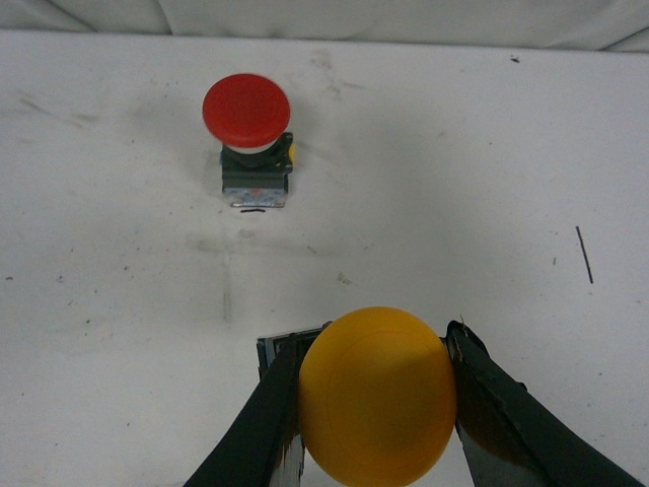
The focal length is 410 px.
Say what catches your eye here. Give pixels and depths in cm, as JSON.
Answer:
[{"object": "red button", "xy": [245, 133], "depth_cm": 17.5}, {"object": "round yellow cap", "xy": [377, 397], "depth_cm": 8.1}]

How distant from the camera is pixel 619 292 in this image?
0.814 ft

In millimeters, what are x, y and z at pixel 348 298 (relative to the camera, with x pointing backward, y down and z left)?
(-232, 29, -13)

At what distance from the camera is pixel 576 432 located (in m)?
0.22

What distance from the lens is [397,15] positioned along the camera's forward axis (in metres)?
0.26

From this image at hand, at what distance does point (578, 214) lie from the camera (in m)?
0.26

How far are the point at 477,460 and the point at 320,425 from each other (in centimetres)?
3.3

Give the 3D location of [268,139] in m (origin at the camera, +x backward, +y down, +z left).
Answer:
(-0.176, -0.048, 0.025)

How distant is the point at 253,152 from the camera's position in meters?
0.19

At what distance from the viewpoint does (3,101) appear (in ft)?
0.83

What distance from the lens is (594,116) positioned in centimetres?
29.0

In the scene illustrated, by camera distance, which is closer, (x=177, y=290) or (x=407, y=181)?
(x=177, y=290)

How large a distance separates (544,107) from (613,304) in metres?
0.14

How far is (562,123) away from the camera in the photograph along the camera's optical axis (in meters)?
0.28

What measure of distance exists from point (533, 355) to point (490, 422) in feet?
0.60

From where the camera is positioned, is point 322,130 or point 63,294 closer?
point 63,294

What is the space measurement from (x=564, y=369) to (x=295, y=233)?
174mm
